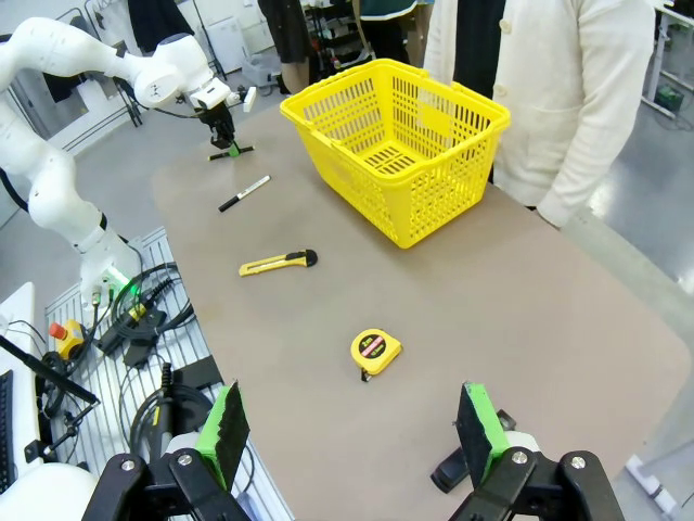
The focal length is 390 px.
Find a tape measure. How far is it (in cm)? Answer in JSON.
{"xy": [374, 350], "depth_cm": 53.2}
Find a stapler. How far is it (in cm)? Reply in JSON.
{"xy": [454, 473], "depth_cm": 41.2}
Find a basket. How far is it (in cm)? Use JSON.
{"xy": [434, 207], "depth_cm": 59.7}
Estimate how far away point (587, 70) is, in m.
0.480
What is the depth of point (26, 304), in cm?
91.9
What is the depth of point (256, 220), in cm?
78.2
